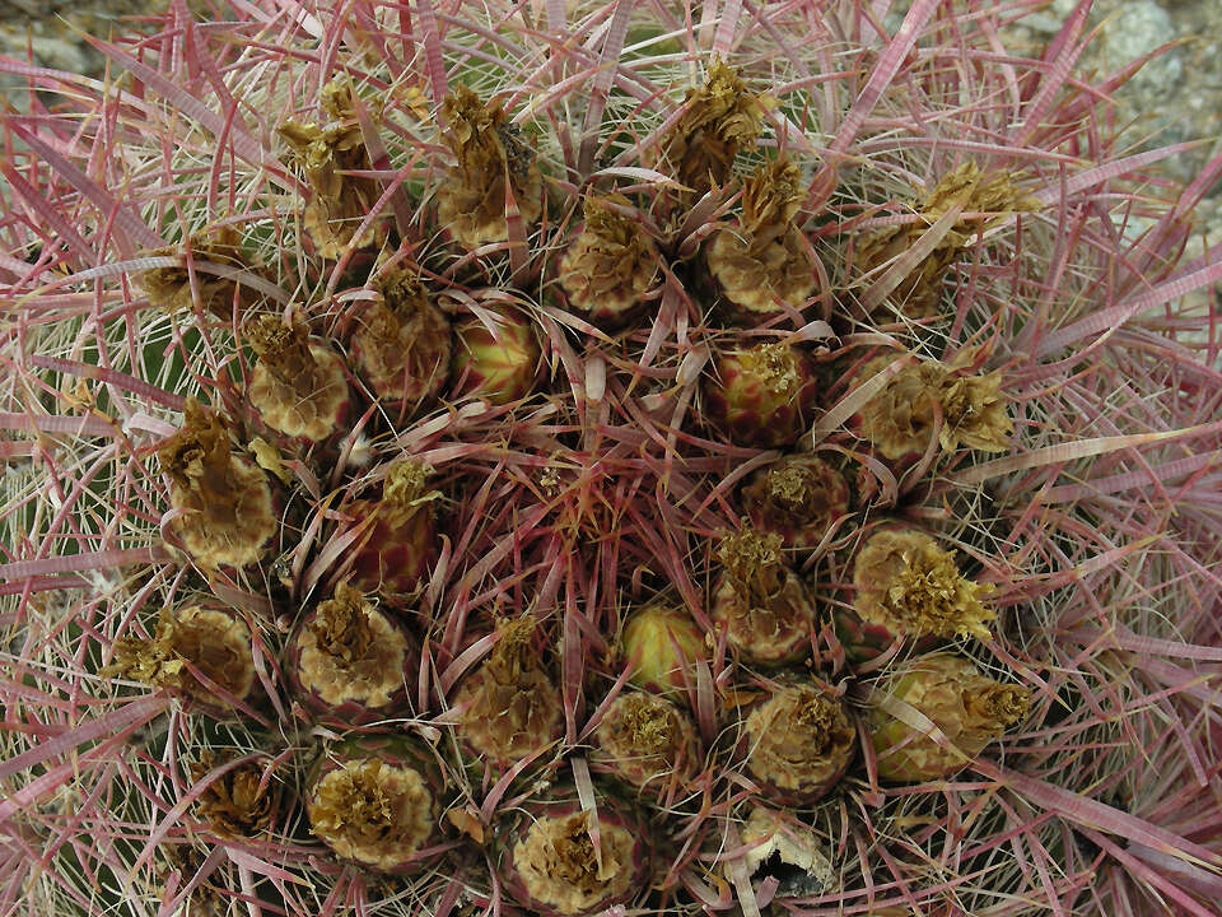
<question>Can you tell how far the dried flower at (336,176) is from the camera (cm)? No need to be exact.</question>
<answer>About 36 cm.</answer>
